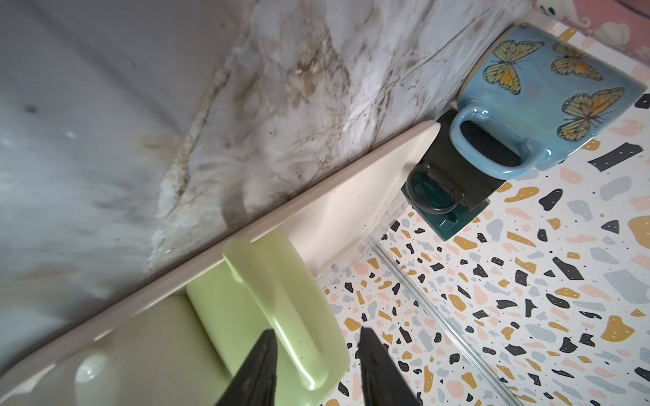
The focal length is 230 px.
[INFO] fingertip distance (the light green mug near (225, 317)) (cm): 8
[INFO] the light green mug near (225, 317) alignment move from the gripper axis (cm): left by 6 / down by 3
